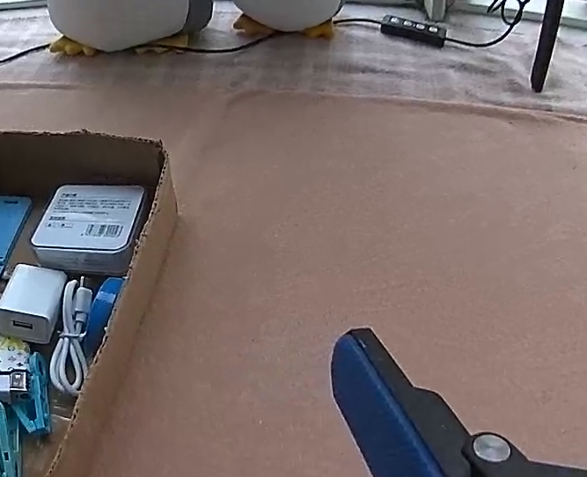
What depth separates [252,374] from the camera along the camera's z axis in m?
0.313

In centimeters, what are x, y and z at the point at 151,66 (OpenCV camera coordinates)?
(-13.7, -17.1, 50.9)

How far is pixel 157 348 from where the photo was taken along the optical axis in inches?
12.63

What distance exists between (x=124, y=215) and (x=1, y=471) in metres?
0.179

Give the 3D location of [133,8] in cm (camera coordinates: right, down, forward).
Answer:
(-15.0, -22.6, 48.3)

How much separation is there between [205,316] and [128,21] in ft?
1.065

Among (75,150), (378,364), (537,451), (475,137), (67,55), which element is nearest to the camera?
(378,364)

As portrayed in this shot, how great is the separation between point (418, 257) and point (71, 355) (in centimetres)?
23.1

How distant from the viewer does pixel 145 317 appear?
1.096 feet

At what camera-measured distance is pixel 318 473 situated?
0.277m

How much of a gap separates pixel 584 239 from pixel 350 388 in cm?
33.9

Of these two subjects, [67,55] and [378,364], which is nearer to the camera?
[378,364]

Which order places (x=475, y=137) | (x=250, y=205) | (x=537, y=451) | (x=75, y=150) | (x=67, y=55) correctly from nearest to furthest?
1. (x=537, y=451)
2. (x=75, y=150)
3. (x=250, y=205)
4. (x=475, y=137)
5. (x=67, y=55)

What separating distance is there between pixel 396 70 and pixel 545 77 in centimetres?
15.3

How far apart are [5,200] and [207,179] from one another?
0.524ft

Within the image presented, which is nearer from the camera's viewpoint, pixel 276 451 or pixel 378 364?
pixel 378 364

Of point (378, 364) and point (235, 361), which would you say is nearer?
point (378, 364)

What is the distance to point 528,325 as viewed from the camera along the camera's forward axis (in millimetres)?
333

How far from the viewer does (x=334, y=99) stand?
470mm

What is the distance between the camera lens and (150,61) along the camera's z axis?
1.688 ft

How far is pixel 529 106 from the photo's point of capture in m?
0.468

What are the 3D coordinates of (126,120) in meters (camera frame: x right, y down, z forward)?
(-0.146, -0.105, 0.456)

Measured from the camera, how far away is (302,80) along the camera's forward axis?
490mm
